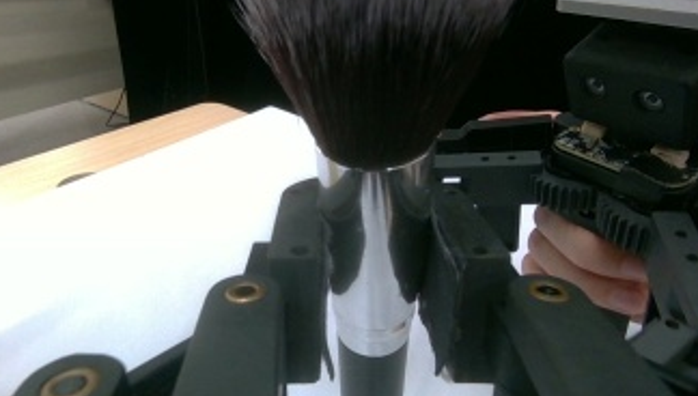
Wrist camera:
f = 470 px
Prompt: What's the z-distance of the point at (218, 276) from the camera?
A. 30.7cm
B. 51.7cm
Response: A.

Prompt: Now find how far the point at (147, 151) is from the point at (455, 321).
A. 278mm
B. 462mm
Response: B.

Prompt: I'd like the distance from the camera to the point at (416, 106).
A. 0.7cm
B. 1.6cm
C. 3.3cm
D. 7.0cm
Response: D.

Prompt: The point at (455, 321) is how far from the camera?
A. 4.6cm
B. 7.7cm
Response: B.

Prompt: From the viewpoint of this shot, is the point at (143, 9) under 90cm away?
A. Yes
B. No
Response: B.

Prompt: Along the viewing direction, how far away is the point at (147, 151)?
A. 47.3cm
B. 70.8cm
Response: A.

